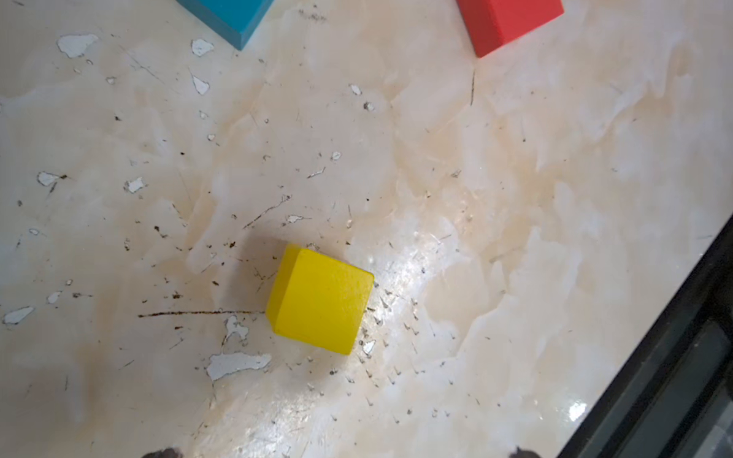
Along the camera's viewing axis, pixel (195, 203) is 13.0cm out.
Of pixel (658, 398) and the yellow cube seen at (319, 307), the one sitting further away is pixel (658, 398).
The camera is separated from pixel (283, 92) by 13.8cm.
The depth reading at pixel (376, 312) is 15.3cm.
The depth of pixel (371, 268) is 15.1cm.
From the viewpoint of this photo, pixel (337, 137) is 14.5cm away.
